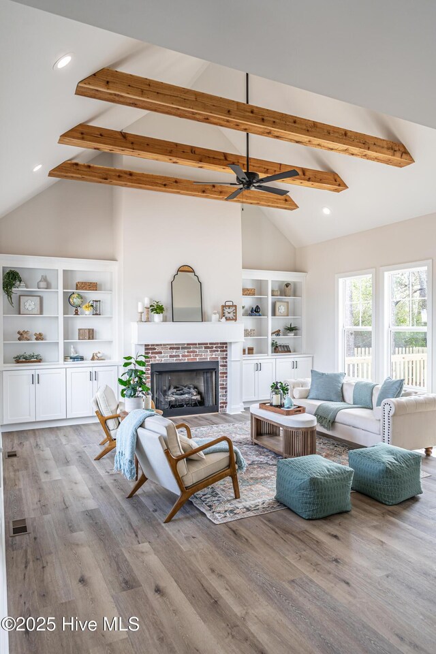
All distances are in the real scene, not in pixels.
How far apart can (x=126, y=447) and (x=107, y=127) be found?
4112 mm

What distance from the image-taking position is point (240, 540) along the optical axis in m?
3.26

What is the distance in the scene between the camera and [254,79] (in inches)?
234

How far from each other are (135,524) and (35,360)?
4.04 meters

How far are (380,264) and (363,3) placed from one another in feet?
20.5

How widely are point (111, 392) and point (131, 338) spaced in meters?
1.45

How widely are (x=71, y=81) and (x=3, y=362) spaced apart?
177 inches

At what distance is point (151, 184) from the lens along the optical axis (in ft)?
22.2

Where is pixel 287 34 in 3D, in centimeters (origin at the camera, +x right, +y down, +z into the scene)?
(23, -99, 150)

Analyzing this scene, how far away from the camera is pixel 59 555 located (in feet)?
10.1

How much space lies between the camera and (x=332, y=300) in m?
8.33

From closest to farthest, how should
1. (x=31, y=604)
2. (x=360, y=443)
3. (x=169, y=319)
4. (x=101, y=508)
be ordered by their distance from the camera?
(x=31, y=604) → (x=101, y=508) → (x=360, y=443) → (x=169, y=319)

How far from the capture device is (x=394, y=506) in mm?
3842

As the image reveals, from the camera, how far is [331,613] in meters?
2.44

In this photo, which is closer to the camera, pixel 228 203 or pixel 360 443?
pixel 360 443

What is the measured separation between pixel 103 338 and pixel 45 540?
4.49 m

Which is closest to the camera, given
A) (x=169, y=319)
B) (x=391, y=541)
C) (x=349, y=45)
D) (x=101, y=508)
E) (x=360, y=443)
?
(x=349, y=45)

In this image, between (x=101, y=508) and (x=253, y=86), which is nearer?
(x=101, y=508)

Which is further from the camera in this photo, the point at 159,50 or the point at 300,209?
the point at 300,209

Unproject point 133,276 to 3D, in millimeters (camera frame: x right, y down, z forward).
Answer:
(-1340, -791, 7016)

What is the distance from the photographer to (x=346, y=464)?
4902 mm

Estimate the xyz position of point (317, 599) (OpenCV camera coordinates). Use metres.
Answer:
(0.58, 1.57, 2.57)

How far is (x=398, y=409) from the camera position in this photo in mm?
4871
